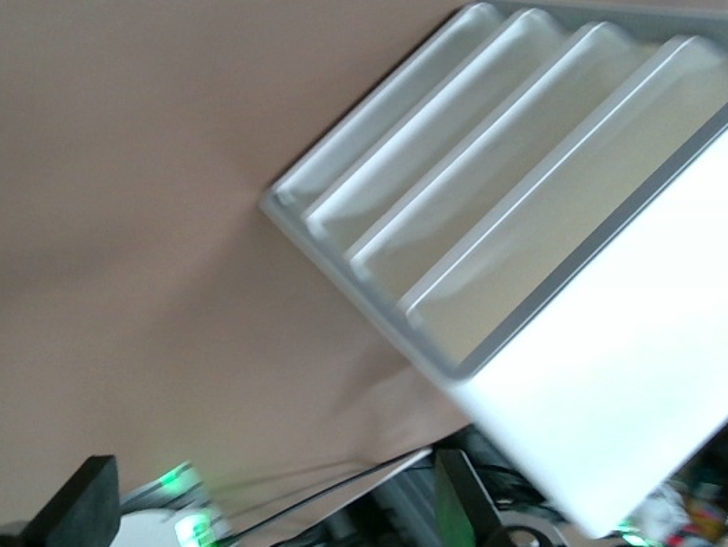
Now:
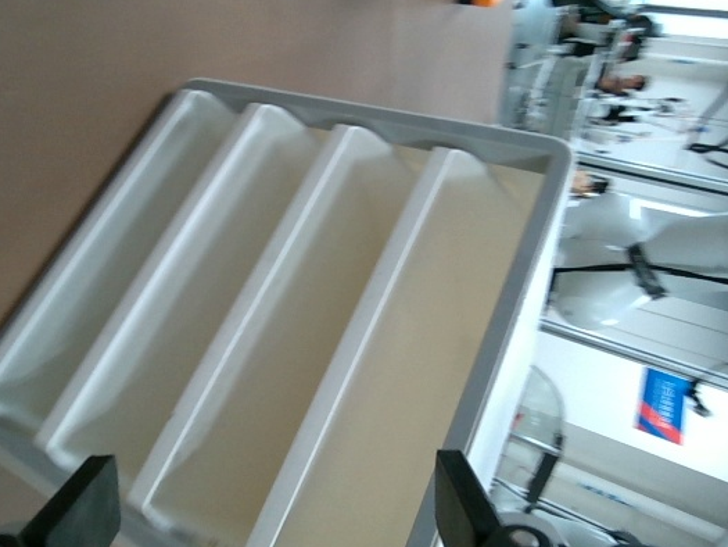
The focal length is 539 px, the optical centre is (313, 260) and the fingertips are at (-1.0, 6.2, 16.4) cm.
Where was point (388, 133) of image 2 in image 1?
[635, 26]
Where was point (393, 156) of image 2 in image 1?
[634, 48]
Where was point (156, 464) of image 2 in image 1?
[368, 236]
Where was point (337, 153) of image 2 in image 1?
[577, 40]
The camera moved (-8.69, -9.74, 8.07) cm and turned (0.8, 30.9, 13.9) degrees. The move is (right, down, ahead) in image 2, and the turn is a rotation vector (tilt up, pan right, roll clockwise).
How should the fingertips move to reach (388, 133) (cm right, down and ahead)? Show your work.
In image 1: (635, 26)
Lens distortion: small
Corrected for the turn = (635, 26) rotated by (-0.8, -30.9, -13.9) degrees = (260, 34)
Parallax in x = 260 - 388 = -128 px
Pixels from centre = 260 - 313 = -53 px
Depth = (focal length × move right - pixels from centre × move ahead) / parallax = (539 × (-8.69) - (-53) × 8.07) / (-128) = (-4683.91 - (-427.71)) / (-128) = -4256.2 / (-128) = 33.3 cm
Right of the camera = (x - centre x) × depth / focal length = (388 - 313) × 33.3 / 539 = 4.6 cm
Down from the camera = (y - centre y) × depth / focal length = (133 - 260) × 33.3 / 539 = -7.8 cm
Offset = (right, down, depth) - fingertips = (4.6, -7.8, 33.3) - (-1.0, 6.2, 16.4) = (5.6, -14.0, 16.9) cm
Between the fingers? no
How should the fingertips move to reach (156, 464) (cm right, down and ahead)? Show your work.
In image 1: (368, 236)
Lens distortion: small
Corrected for the turn = (368, 236) rotated by (-0.8, -30.9, -13.9) degrees = (56, 266)
Parallax in y = 266 - 464 = -198 px
Pixels from centre = 266 - 260 = 6 px
Depth = (focal length × move down - pixels from centre × move ahead) / parallax = (539 × (-9.74) - 6 × 8.07) / (-198) = (-5249.86 - 48.42) / (-198) = -5298.28 / (-198) = 26.8 cm
Right of the camera = (x - centre x) × depth / focal length = (156 - 313) × 26.8 / 539 = -7.8 cm
Down from the camera = (y - centre y) × depth / focal length = (464 - 260) × 26.8 / 539 = 10.1 cm
Offset = (right, down, depth) - fingertips = (-7.8, 10.1, 26.8) - (-1.0, 6.2, 16.4) = (-6.8, 3.9, 10.4) cm
Between the fingers? no
